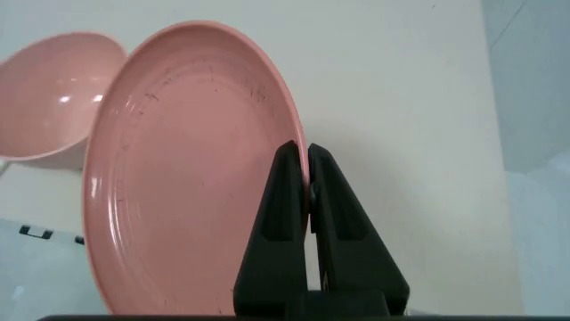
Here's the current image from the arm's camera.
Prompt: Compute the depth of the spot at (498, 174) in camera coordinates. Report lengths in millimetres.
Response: The depth is 258 millimetres.

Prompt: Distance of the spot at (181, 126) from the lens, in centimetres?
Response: I'd say 16.2 centimetres.

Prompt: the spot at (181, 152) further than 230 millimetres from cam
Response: No

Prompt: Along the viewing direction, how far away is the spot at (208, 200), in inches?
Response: The camera is 6.0 inches from the spot at (208, 200).

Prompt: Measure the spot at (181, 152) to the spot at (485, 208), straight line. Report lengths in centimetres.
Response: Roughly 25.0 centimetres in a straight line.

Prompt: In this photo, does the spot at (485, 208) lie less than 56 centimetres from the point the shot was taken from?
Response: Yes

